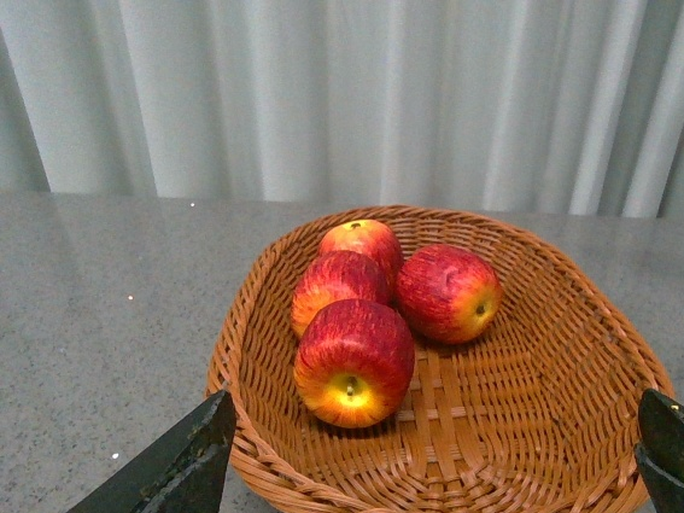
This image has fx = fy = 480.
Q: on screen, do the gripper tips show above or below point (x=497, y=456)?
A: In the 2D image, the gripper tips are above point (x=497, y=456).
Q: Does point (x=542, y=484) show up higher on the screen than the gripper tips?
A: No.
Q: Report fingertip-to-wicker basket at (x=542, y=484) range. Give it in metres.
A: Estimated at 0.178 m.
